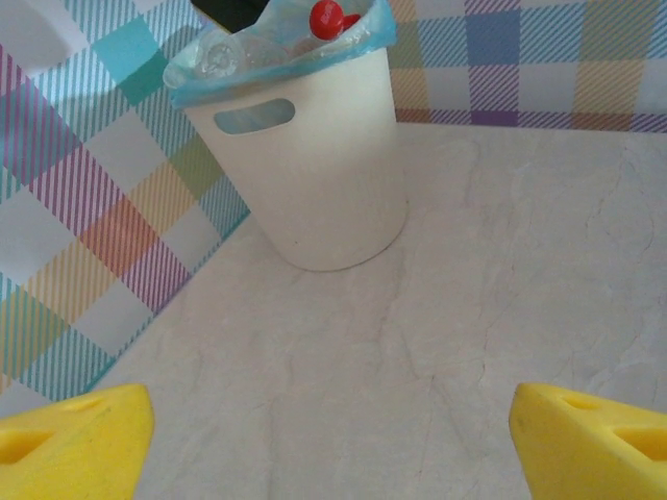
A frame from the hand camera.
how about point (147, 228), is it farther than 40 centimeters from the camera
yes

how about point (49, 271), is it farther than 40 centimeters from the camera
yes

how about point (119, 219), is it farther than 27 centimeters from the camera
yes

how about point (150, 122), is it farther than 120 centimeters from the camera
no

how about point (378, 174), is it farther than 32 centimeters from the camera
yes

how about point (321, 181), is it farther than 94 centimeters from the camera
no

